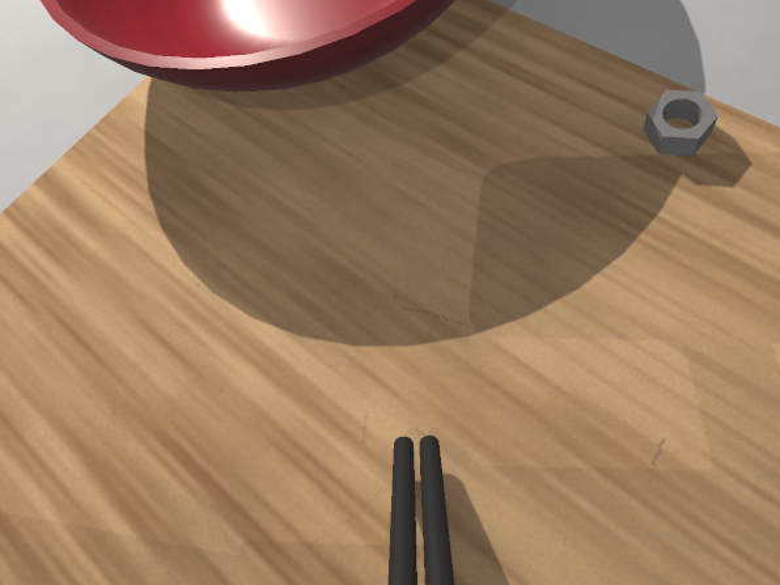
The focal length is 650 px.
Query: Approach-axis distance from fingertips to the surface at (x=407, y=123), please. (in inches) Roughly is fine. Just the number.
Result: 2
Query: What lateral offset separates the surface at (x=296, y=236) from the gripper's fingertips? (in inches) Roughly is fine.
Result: left 1
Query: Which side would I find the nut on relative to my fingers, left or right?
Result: right
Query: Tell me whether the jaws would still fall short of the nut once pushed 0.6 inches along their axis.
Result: yes
